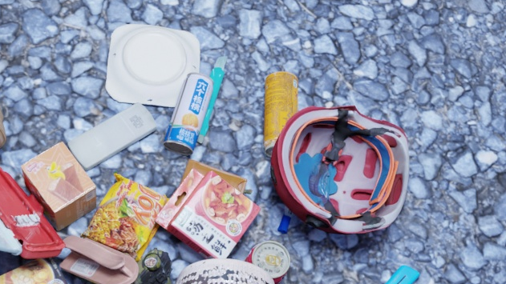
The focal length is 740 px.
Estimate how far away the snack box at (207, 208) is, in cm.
116.9
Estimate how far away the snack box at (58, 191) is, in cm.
115.8
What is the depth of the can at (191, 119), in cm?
124.9
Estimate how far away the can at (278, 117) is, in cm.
127.8
